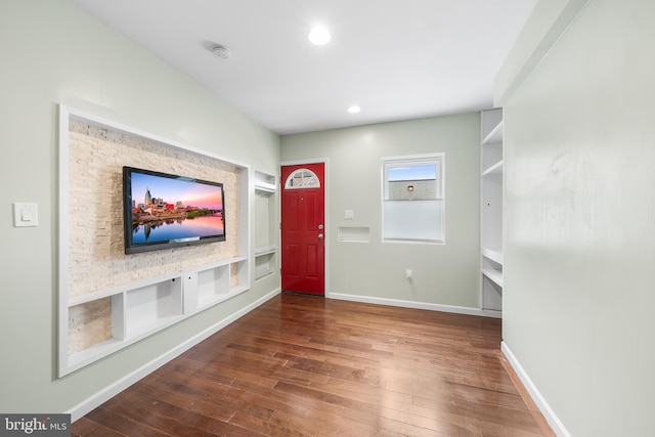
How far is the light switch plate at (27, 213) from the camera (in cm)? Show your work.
Opposite edges: (13, 214), (38, 214)
Physical size ≈ 13.6 cm
Apparent size = 38 - 13 = 25 px
Focal length ≈ 240 px
Distance = focal length × physical size / apparent size = 240 × 13.6 / 25 = 130.6 cm
